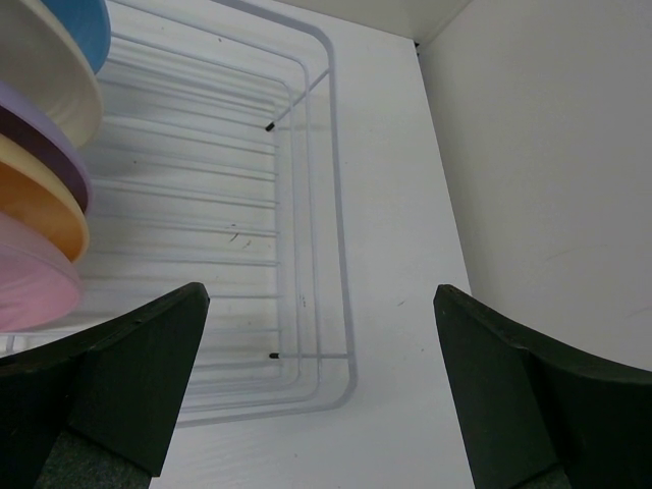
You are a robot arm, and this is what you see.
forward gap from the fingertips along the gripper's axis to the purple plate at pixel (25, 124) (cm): 7.1
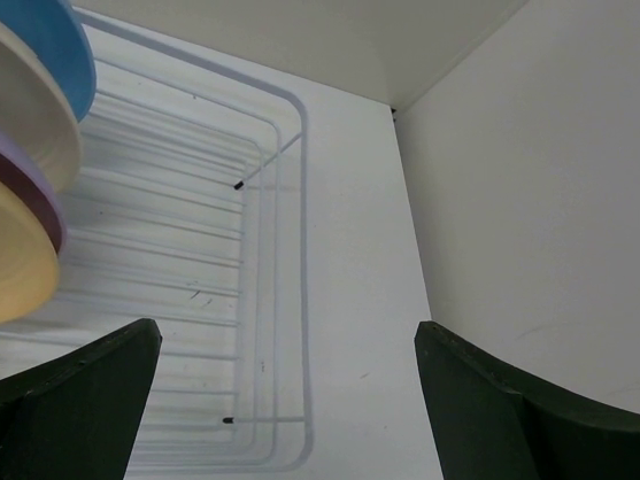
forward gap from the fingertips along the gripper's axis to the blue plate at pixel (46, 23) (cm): 20.1
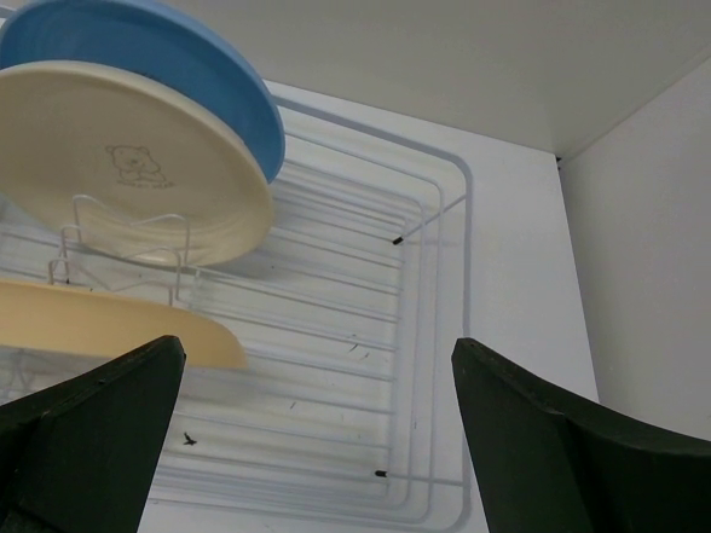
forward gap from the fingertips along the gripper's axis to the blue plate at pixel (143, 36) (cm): 21.9
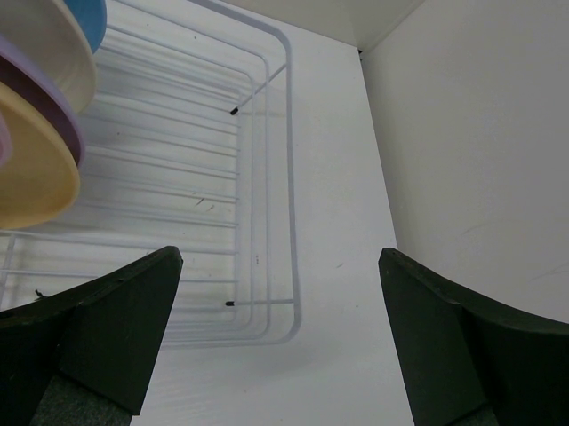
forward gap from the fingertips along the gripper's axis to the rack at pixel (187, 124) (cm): 25.4
